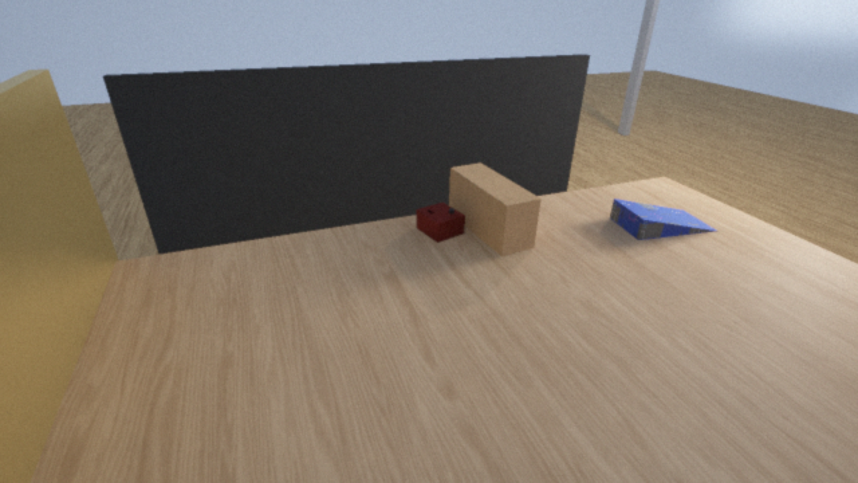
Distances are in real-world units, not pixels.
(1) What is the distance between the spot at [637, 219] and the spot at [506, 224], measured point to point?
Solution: 240 millimeters
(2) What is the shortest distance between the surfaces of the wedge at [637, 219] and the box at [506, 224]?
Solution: 180 millimeters
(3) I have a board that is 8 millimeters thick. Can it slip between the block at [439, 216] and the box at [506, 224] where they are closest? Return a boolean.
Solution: True
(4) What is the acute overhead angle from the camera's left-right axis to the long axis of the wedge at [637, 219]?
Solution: 13 degrees
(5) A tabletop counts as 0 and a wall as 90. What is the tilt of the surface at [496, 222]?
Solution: 90 degrees
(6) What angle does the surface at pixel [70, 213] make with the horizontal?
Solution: 90 degrees
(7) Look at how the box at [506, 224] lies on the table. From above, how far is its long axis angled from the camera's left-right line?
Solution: 64 degrees
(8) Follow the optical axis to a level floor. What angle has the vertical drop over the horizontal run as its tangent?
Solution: 29 degrees
